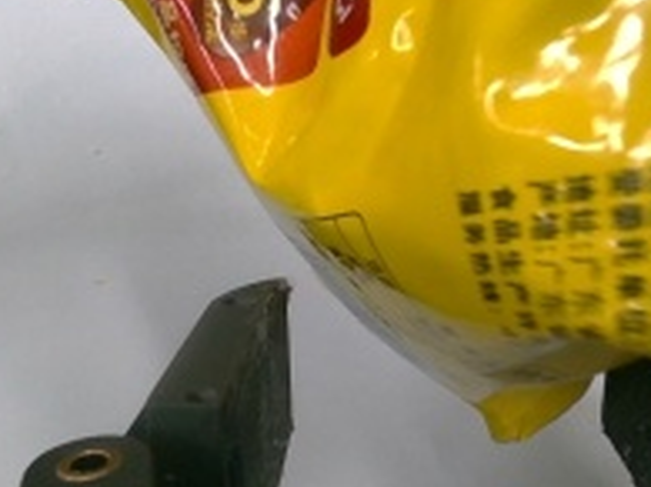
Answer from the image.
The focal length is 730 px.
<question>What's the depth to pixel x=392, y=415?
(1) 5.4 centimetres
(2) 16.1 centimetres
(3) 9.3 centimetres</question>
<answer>(2)</answer>
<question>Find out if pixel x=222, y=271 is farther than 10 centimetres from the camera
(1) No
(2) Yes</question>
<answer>(2)</answer>
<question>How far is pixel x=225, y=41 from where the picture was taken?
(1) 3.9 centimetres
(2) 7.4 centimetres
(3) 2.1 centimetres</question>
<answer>(2)</answer>
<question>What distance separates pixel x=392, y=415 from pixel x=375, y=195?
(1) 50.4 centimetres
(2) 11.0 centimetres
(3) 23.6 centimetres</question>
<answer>(2)</answer>
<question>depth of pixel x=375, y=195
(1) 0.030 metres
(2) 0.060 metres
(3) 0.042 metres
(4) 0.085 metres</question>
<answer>(2)</answer>
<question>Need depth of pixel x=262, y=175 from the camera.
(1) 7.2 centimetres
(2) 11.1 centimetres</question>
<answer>(1)</answer>
